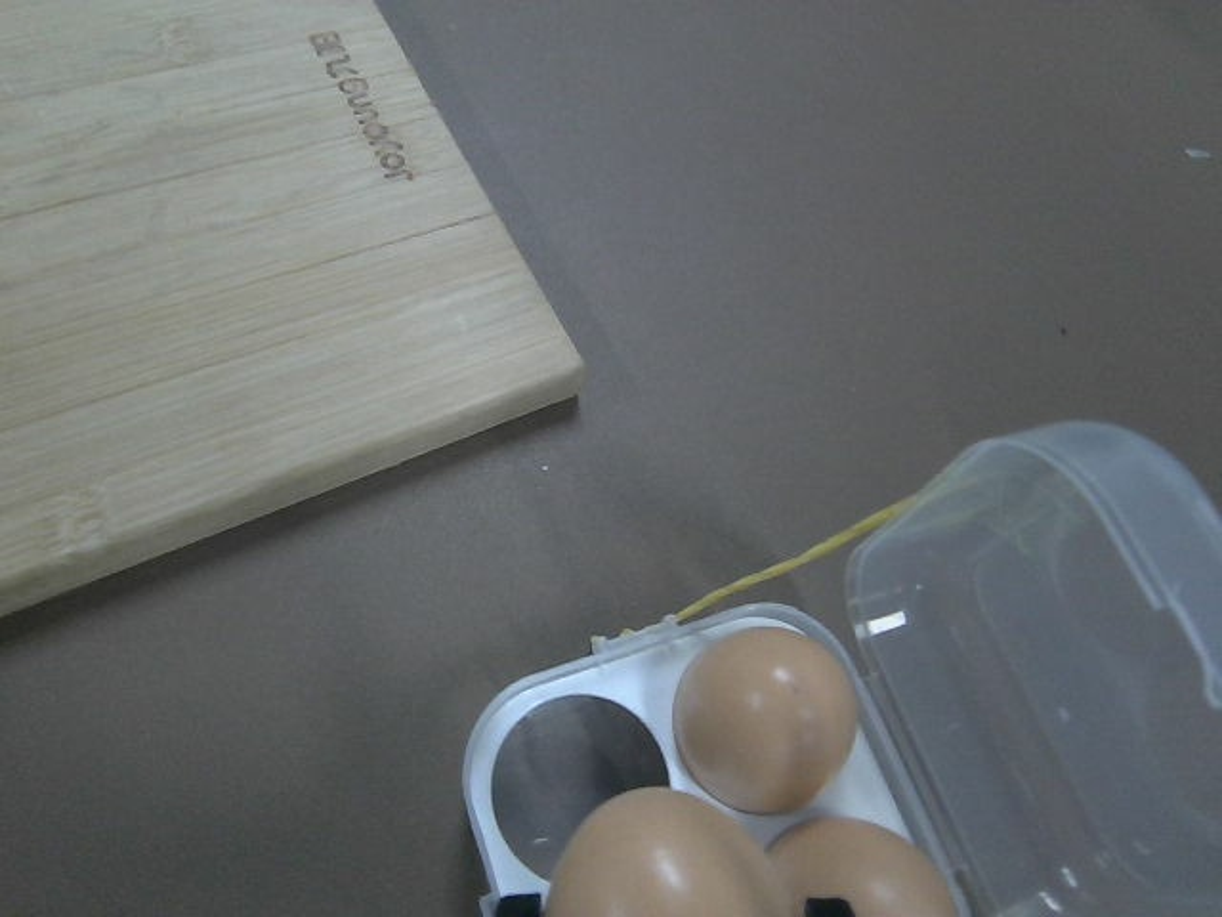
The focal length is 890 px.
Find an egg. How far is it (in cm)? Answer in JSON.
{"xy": [766, 702], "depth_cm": 19.7}
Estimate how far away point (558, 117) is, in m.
0.341
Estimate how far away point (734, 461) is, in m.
0.289
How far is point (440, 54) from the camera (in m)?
0.343
